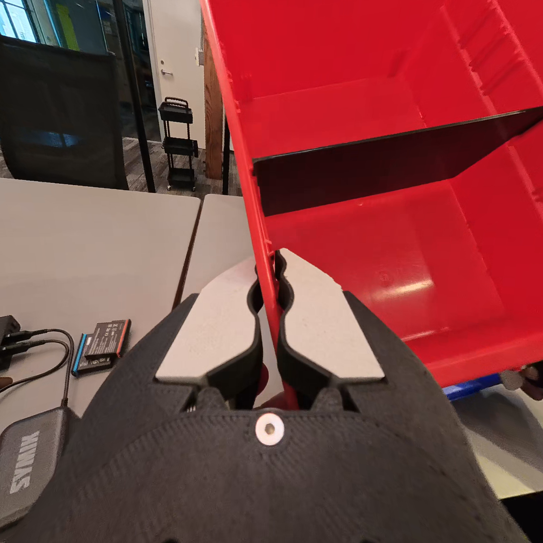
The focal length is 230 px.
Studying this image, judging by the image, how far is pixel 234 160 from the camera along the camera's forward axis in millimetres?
3576

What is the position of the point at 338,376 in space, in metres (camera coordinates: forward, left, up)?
(0.063, -0.019, -0.029)

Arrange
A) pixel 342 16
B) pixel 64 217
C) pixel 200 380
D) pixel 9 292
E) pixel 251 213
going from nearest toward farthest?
pixel 200 380
pixel 251 213
pixel 342 16
pixel 9 292
pixel 64 217

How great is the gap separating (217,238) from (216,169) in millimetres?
2490

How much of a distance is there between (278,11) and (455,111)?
16.6 cm

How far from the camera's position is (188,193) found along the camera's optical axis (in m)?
2.338

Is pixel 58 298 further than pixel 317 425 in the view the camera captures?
Yes

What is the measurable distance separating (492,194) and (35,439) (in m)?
0.423

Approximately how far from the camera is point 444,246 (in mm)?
201

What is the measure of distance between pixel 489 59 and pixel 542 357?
0.212 meters

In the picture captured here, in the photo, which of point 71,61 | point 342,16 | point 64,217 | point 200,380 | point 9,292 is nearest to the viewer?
point 200,380

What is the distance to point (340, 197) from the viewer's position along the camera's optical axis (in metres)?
0.195

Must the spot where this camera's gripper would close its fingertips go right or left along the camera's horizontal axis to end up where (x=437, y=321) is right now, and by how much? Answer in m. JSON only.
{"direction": "right", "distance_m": 0.137}

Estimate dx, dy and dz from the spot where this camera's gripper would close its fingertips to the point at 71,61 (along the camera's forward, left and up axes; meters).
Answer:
(0.580, 0.634, 0.655)

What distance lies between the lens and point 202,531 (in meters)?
0.037

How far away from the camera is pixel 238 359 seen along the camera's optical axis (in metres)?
0.068

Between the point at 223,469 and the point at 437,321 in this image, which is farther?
the point at 437,321

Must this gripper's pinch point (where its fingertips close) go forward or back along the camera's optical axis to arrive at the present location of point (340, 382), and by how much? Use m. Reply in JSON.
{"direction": "back", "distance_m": 0.081}

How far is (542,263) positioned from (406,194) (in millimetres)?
106

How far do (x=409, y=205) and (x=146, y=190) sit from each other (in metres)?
2.541

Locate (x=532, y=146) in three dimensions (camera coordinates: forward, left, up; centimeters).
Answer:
(15.7, -18.1, 8.6)

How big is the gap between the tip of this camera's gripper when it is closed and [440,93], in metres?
0.222

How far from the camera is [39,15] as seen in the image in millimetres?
3612

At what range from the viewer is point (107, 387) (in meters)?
0.061

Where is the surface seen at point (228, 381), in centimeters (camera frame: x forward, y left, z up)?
(6.7, 1.3, -3.3)

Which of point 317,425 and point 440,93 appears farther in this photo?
point 440,93

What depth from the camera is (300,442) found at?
4.7 cm
